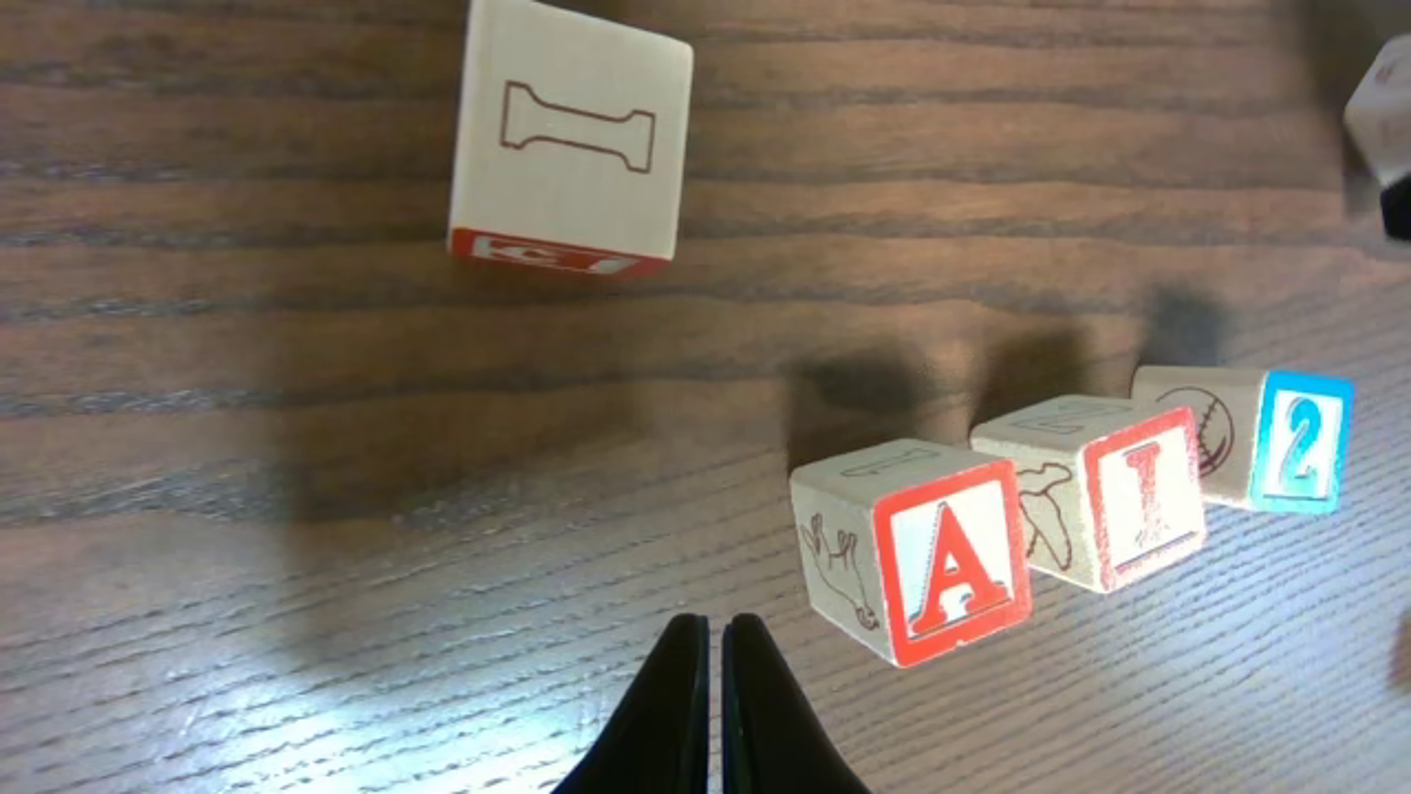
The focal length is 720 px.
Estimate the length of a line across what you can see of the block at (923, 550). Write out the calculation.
Real size ~ 3.9 cm
Edge pixels: (805, 569), (1019, 535)
Size in the image = sqrt((1019 - 805)**2 + (569 - 535)**2) = 217 px
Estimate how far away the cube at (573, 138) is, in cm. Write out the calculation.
Real size ~ 2.9 cm
Edge pixels: (458, 127), (682, 149)
Size in the image = sqrt((682 - 458)**2 + (149 - 127)**2) = 225 px
Depth = focal length * real size / size in the image = 720 * 2.9 / 225 = 9.3 cm
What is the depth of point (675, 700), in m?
0.069
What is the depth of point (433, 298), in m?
0.116
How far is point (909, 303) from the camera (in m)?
0.149
